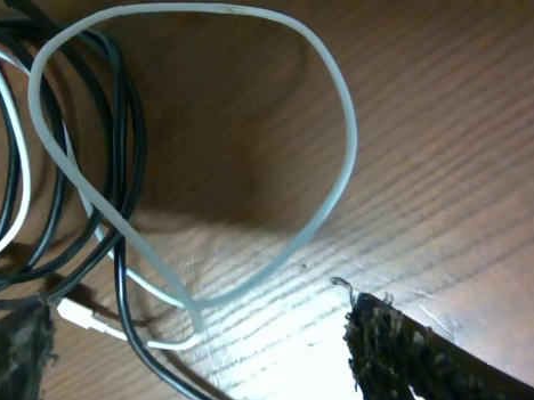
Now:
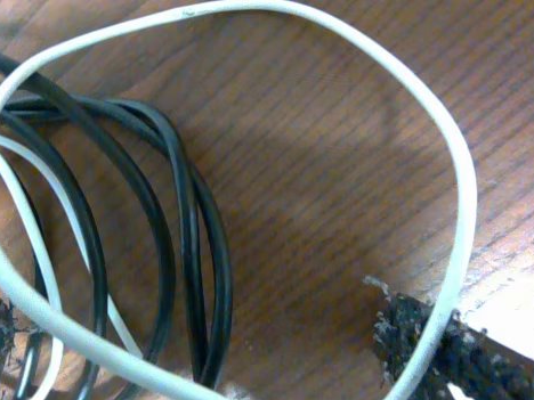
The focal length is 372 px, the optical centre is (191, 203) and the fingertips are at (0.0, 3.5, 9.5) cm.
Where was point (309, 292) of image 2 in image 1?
[203, 178]
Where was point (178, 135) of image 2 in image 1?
[122, 59]
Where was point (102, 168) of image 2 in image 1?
[66, 78]
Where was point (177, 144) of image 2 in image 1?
[122, 64]
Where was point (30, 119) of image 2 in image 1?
[13, 34]
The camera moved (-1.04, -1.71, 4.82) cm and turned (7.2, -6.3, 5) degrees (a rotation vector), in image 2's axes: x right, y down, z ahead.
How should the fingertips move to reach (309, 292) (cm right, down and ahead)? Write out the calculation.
Match in image 1: (203, 178)
Lens distortion: small
With the camera's turn undone = (203, 178) rotated by (-7.2, 6.3, -5) degrees = (244, 222)
Parallax in y = 222 − 292 = -70 px
Pixels from centre = 222 − 203 = 19 px
Depth = (focal length × move down − pixels from centre × move ahead) ÷ parallax = (372 × (-1.71) − 19 × 4.82) ÷ (-70) = (-636.12 − 91.58) ÷ (-70) = -727.7 ÷ (-70) = 10.4 cm
Right of the camera = (x − centre x) × depth ÷ focal length = (309 − 191) × 10.4 ÷ 372 = 3.3 cm
Down from the camera = (y − centre y) × depth ÷ focal length = (292 − 203) × 10.4 ÷ 372 = 2.5 cm
Offset = (right, down, depth) − fingertips = (3.3, 2.5, 10.4) − (0.0, 3.5, 9.5) = (3.3, -1.0, 0.9) cm
Would closing now pinch that exact spot? maybe
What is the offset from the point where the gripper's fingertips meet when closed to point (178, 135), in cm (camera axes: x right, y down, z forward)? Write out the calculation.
Match in image 1: (122, 59)
Lens distortion: small, but there's too little parallax to triangulate reliably
Estimated depth ≈ 10.5 cm
Right of the camera = (x − centre x) × depth ÷ focal length = (178 − 191) × 10.5 ÷ 372 = -0.4 cm
Down from the camera = (y − centre y) × depth ÷ focal length = (135 − 203) × 10.5 ÷ 372 = -1.9 cm
Offset = (right, down, depth) − fingertips = (-0.4, -1.9, 10.5) − (0.0, 3.5, 9.5) = (-0.4, -5.4, 1.0) cm
Would closing now pinch that exact spot? no
